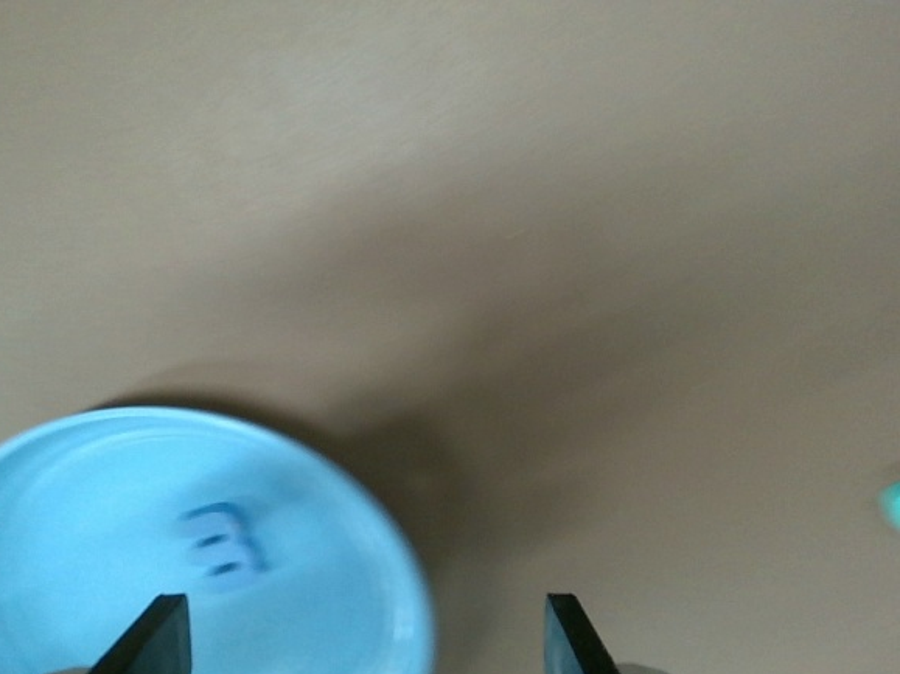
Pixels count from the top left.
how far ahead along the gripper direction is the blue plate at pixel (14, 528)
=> 75mm in the pointing direction.
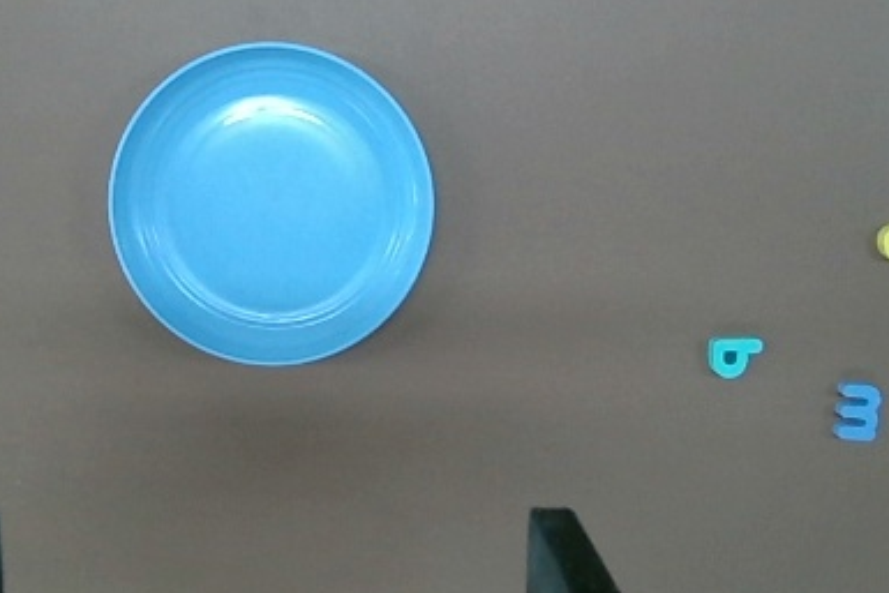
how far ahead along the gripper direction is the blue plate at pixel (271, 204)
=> 400mm in the pointing direction.
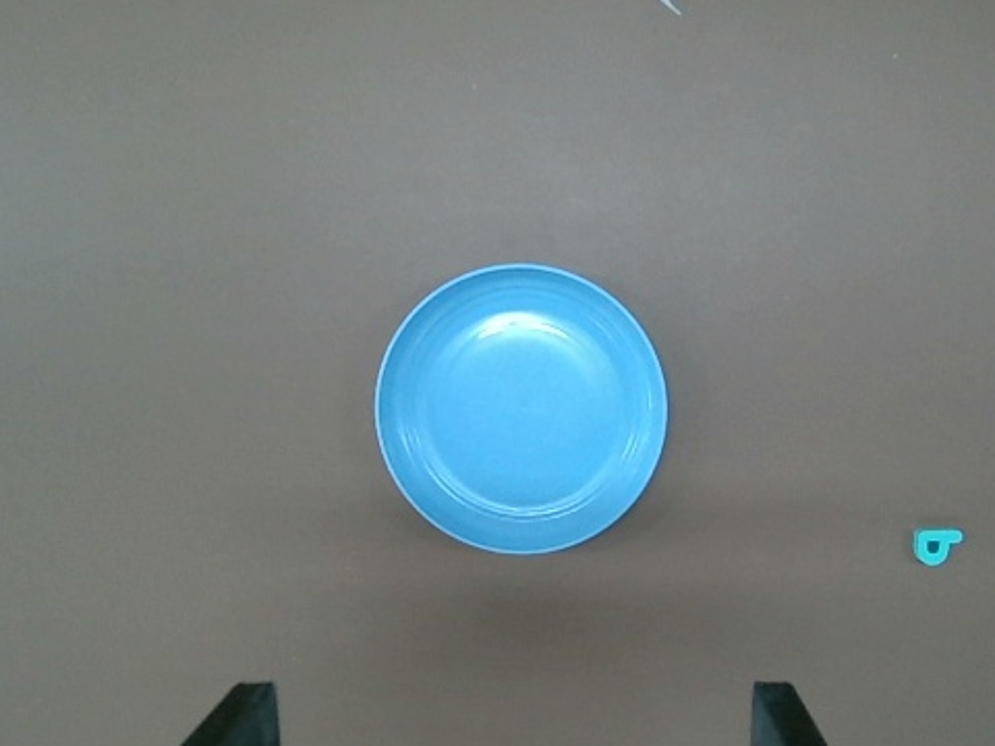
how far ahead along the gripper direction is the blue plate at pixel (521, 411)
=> 400mm in the pointing direction.
